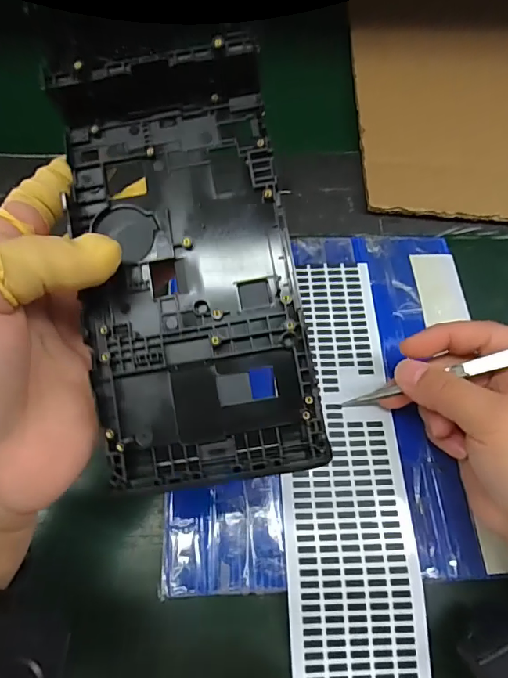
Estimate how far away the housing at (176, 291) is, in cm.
16.1
